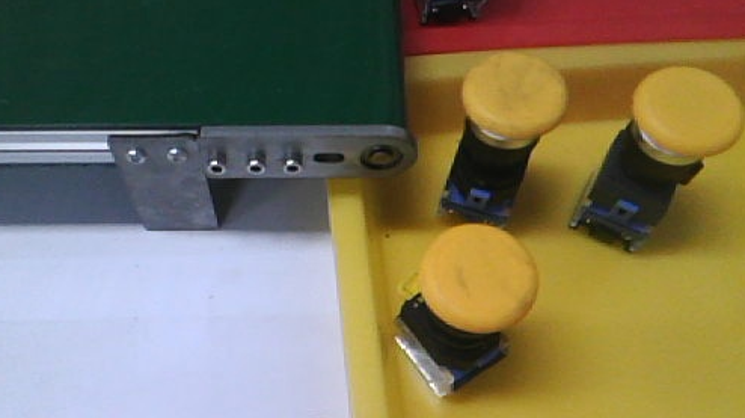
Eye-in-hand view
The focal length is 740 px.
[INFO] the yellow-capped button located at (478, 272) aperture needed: 3.7cm
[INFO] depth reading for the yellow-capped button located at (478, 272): 23.8cm
